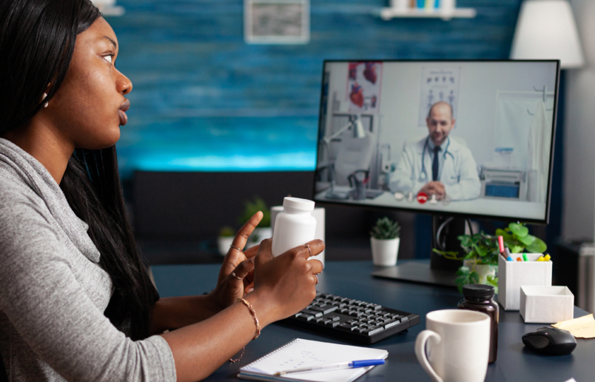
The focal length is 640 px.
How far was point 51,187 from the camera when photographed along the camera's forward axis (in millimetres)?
1006

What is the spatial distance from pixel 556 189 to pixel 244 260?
12.6ft

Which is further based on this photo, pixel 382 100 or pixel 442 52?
pixel 442 52

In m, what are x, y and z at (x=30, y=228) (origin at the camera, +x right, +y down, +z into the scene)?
(-0.35, 0.05, 0.83)

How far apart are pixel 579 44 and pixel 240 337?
3766 mm

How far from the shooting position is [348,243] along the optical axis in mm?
3507

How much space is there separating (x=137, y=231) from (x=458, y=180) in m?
2.54

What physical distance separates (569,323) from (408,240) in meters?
2.27

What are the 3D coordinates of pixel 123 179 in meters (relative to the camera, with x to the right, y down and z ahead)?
(-1.09, -0.07, 3.97)

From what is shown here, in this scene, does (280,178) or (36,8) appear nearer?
(36,8)

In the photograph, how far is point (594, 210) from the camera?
414 centimetres

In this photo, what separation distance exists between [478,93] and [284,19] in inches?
108

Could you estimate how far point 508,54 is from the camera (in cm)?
435

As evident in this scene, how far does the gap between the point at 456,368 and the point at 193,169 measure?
127 inches

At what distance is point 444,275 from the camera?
157cm

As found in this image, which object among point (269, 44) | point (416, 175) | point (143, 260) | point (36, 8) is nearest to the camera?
point (36, 8)

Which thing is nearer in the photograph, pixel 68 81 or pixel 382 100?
pixel 68 81

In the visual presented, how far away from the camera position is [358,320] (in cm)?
115

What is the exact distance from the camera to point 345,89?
1684mm

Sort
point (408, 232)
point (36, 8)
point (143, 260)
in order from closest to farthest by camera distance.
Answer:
point (36, 8), point (143, 260), point (408, 232)

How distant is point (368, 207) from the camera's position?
1.65 meters

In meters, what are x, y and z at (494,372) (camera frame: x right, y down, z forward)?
(0.29, 0.27, 0.96)

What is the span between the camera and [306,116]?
13.8ft
